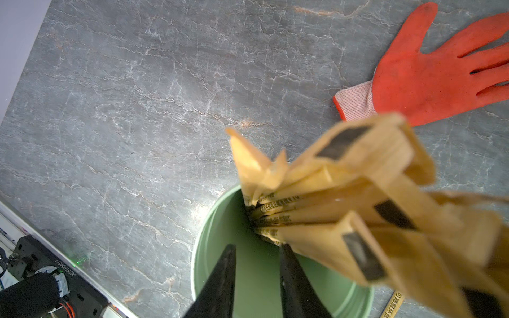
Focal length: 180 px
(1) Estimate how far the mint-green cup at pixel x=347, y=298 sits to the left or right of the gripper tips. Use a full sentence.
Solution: The side-to-side move that centers the gripper on the mint-green cup at pixel x=347, y=298 is 2.3in to the right.
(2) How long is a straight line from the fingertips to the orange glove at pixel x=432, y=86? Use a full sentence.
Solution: The Euclidean distance from the gripper fingertips to the orange glove at pixel x=432, y=86 is 10.9in.
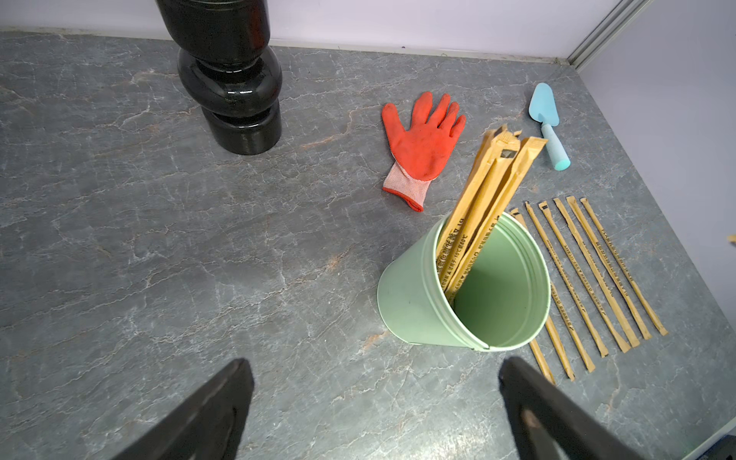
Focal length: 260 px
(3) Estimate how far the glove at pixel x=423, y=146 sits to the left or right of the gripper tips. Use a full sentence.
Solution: The side-to-side move that centers the gripper on the glove at pixel x=423, y=146 is 3.3in to the right.
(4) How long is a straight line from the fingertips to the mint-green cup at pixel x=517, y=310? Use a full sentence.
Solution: The Euclidean distance from the gripper fingertips to the mint-green cup at pixel x=517, y=310 is 7.2in.
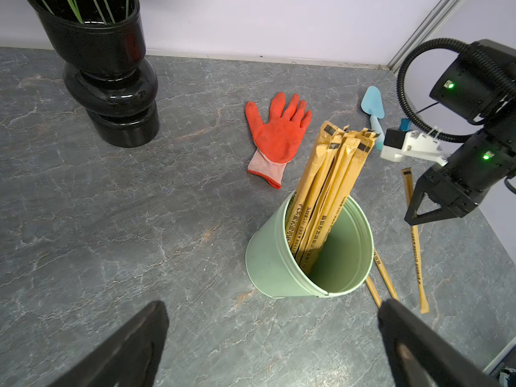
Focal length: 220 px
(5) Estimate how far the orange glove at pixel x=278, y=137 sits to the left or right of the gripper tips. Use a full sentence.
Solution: The side-to-side move that centers the gripper on the orange glove at pixel x=278, y=137 is 0.7in to the right.
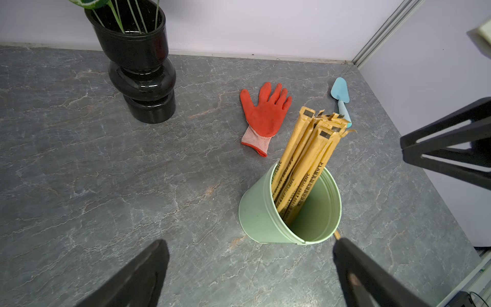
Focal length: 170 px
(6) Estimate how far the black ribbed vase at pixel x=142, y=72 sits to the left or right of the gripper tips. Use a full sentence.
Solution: The side-to-side move that centers the gripper on the black ribbed vase at pixel x=142, y=72 is 6.4in to the left.
